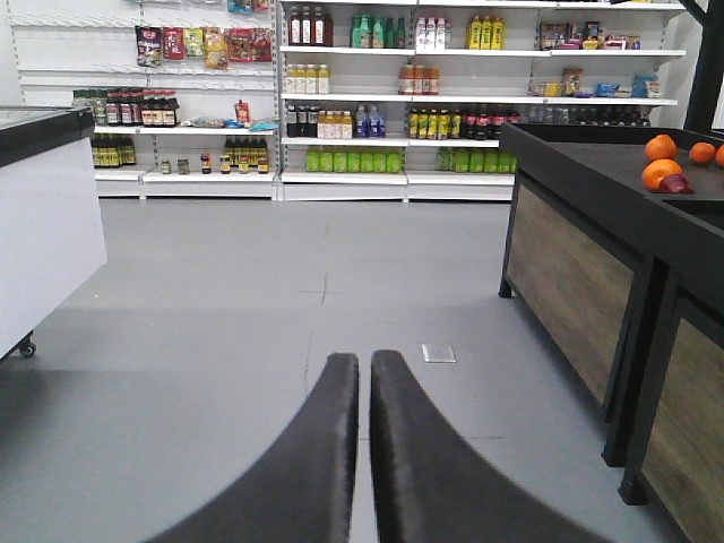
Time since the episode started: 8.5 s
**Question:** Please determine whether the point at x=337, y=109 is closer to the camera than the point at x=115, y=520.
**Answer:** No

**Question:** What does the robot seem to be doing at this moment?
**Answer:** Facing or moving through a shop aisle

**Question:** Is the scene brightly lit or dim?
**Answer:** Brightly and evenly lit

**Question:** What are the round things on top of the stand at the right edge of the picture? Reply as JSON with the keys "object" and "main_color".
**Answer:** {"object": "round fruit or vegetables", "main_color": "orange"}

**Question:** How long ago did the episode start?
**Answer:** 8.5 seconds

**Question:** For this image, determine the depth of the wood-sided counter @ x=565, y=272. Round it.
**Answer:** It's 1.8m away.

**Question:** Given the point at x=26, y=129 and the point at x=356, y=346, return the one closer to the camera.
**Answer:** I'd say the point at x=26, y=129.

